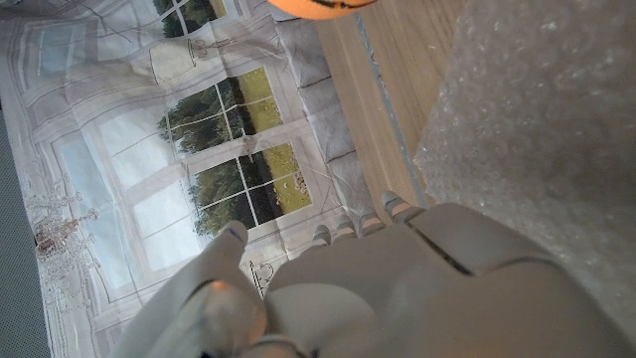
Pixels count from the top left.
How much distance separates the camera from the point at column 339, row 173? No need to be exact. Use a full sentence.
Measured from the camera, the point at column 339, row 173 is 0.51 m away.
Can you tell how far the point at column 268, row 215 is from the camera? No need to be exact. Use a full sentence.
The camera sees the point at column 268, row 215 at a depth of 0.47 m.
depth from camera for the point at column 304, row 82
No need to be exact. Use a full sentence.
From the viewpoint of this photo, the point at column 304, row 82 is 0.54 m away.
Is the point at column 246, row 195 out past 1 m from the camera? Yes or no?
No
